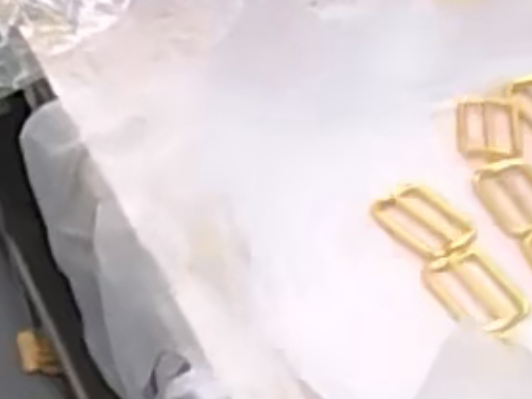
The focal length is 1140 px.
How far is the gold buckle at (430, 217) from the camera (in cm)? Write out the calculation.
Edge pixels: (387, 195), (462, 252)
Real size ≈ 4.2 cm
Size in the image = √((462 - 387)² + (252 - 195)²) = 94 px
Distance from the camera = focal length · real size / size in the image = 1140 · 4.2 / 94 = 50.9 cm
